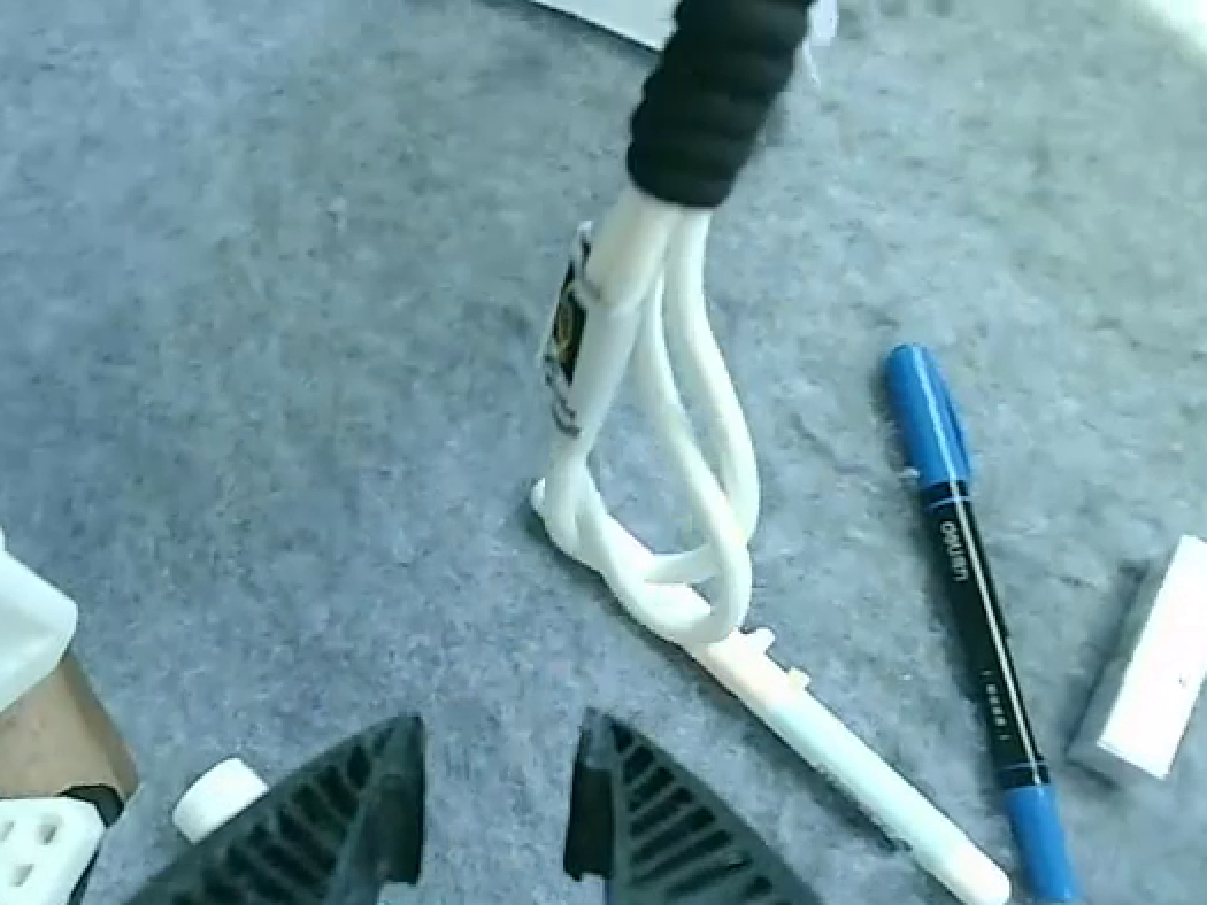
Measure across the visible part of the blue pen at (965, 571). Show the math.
True span ≈ 13.6 cm
Endpoints: (907, 346), (1051, 901)
Span in the image = √((1051 − 907)² + (901 − 346)²) = 573 px
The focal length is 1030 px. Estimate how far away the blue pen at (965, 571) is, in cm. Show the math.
Distance = focal length × true span ÷ span in the image = 1030 × 13.6 ÷ 573 = 24.4 cm
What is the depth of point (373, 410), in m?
0.275
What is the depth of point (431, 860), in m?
0.237
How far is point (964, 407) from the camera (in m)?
0.272
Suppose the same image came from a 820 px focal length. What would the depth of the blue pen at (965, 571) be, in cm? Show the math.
Distance = focal length × true span ÷ span in the image = 820 × 13.6 ÷ 573 = 19.5 cm
